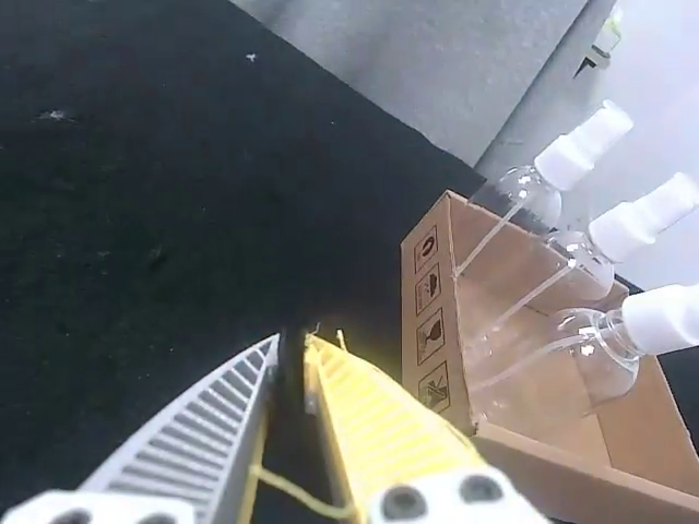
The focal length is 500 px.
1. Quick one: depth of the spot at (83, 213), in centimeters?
Estimated at 23.6 cm.
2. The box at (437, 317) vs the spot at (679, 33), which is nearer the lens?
The box at (437, 317) is closer to the camera.
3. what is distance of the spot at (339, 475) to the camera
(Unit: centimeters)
Its depth is about 9.0 cm.
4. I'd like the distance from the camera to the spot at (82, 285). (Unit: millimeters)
I'd say 215 mm.
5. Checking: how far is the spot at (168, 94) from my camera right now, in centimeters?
Around 31.7 cm.
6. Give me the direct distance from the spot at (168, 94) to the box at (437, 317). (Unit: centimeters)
I get 21.7 cm.
